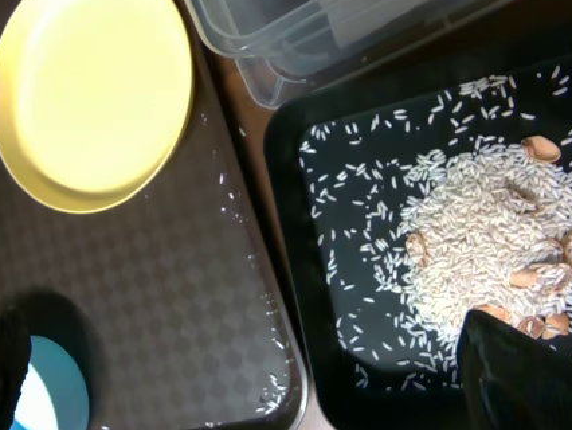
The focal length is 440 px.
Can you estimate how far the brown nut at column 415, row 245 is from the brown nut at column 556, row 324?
7.7 cm
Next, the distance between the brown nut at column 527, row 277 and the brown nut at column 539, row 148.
6.7 cm
